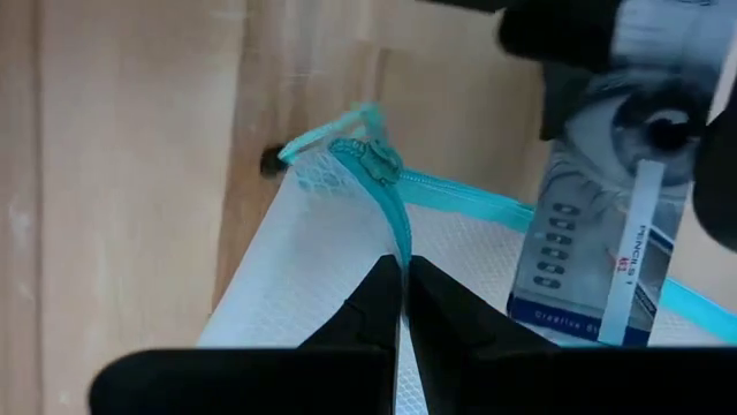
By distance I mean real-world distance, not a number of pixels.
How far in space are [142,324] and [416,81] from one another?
16.3cm

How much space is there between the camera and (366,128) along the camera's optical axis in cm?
15.9

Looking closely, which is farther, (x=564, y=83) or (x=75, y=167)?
(x=75, y=167)

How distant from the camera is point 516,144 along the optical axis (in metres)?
0.18

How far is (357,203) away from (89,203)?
10.9 cm

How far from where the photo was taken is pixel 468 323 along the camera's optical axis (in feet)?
0.22

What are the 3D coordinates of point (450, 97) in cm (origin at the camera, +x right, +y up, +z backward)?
(3.5, 5.1, -16.6)

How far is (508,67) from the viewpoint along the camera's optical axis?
16.8 cm

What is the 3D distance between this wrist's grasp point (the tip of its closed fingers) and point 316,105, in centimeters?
8.6

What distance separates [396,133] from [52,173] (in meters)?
0.14

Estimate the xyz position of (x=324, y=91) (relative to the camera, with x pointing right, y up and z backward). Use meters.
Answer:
(-0.020, 0.050, -0.156)

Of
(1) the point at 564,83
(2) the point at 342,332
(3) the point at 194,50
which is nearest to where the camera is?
(2) the point at 342,332

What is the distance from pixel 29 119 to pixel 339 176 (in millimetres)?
118

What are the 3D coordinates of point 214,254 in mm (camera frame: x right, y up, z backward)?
(-70, -19, -165)

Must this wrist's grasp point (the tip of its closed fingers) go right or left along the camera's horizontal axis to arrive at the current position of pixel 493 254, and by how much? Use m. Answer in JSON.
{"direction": "right", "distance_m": 0.048}

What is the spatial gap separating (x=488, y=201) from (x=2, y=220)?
201 mm

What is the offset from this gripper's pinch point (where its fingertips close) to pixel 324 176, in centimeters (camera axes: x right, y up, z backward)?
(-2.9, 3.3, -4.0)

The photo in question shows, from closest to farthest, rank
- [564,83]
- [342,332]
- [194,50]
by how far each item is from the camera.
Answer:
1. [342,332]
2. [564,83]
3. [194,50]

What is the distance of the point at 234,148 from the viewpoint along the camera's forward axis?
0.16 metres

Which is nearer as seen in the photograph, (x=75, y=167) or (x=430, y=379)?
(x=430, y=379)

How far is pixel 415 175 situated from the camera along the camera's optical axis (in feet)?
0.54

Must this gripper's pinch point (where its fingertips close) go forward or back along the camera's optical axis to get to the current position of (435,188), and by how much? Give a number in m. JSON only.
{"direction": "forward", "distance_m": 0.057}

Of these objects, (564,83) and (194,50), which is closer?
(564,83)

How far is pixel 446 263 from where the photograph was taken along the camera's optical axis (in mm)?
176

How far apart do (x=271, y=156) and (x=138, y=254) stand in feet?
0.23

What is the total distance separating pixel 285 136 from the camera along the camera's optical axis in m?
0.16

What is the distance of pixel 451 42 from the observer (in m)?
0.16
